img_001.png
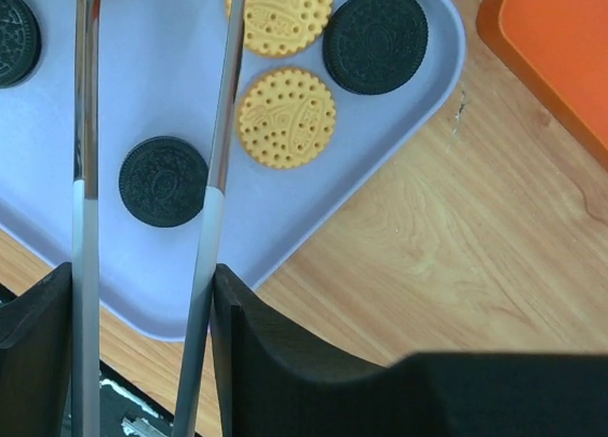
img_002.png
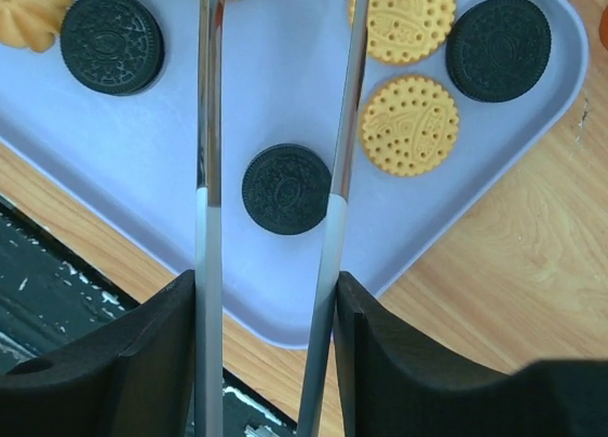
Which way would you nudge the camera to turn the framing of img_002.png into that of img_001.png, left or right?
Right.

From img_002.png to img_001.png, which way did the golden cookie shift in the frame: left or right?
Left.

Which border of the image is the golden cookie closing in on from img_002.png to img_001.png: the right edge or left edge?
Left edge.

